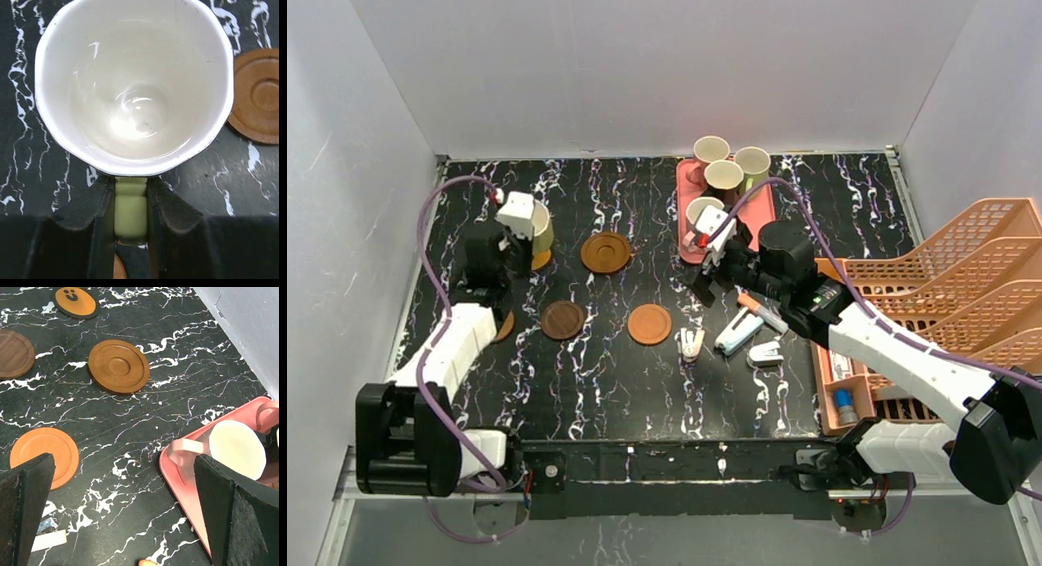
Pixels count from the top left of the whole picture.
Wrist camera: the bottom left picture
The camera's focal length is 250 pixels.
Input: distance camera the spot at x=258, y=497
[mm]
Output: ~82 millimeters
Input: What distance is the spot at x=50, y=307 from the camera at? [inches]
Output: ~17.8 inches
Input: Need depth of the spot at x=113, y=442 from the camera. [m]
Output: ~0.390 meters
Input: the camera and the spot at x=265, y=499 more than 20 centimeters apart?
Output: no
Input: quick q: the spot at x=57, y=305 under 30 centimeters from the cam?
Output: no
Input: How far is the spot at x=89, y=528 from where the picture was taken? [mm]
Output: ~332 millimeters
